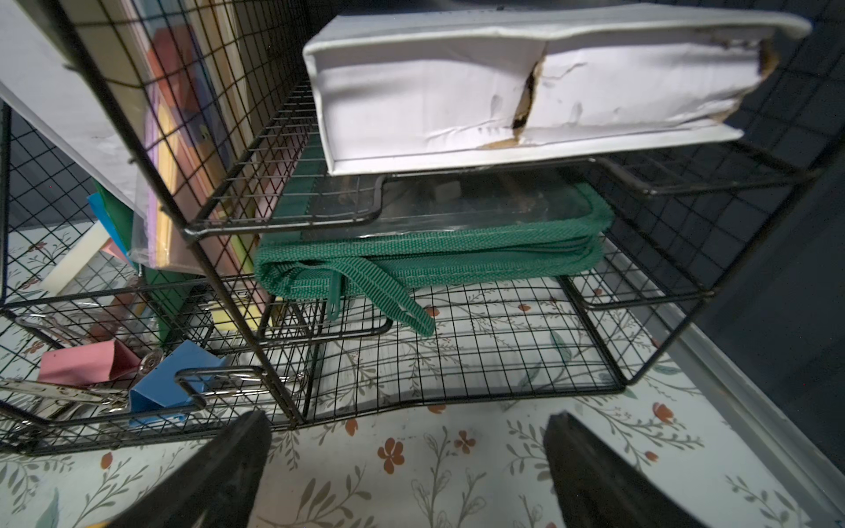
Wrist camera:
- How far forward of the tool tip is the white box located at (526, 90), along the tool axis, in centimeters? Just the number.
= 6.7
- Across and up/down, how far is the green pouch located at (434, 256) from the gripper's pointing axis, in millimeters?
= right by 11 and up by 24
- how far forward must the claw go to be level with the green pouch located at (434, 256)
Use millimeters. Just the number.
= 67
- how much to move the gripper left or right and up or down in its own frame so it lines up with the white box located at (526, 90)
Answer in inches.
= right by 1.7 and up by 3.6
